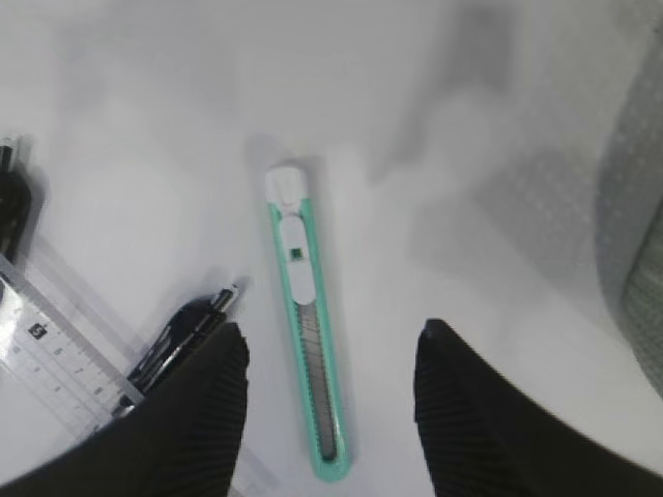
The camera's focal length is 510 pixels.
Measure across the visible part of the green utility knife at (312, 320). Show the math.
Physical span ≈ 1.5 cm
Edges: (289, 324), (328, 318)
Span in the image = √((328 - 289)² + (324 - 318)²) = 39 px
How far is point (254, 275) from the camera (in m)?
0.193
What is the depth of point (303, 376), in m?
0.195
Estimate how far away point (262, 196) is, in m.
0.188
